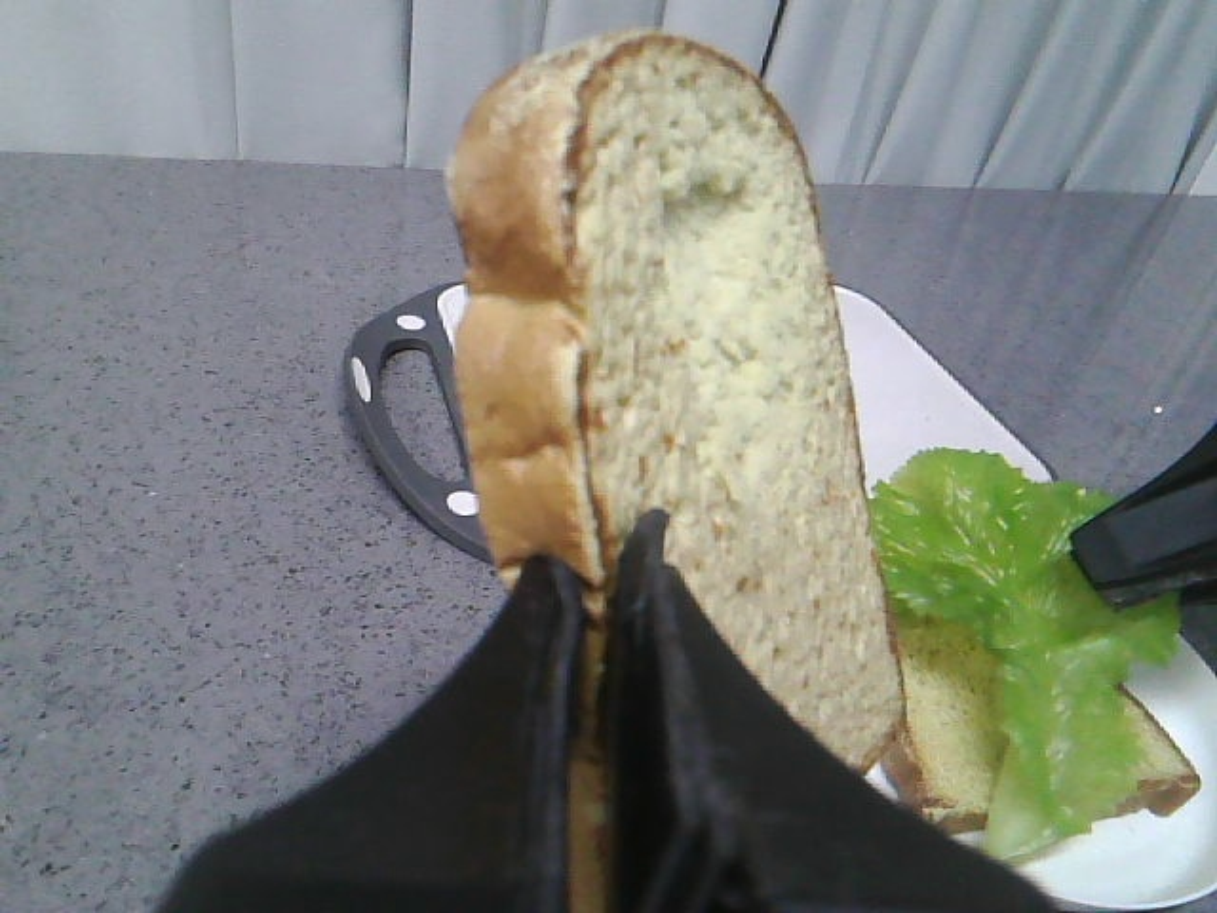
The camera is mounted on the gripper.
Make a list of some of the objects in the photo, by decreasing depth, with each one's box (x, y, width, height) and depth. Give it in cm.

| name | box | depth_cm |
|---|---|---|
| white plate | [839, 289, 378, 620] | 54.3 |
| black pan handle | [342, 283, 149, 278] | 52.0 |

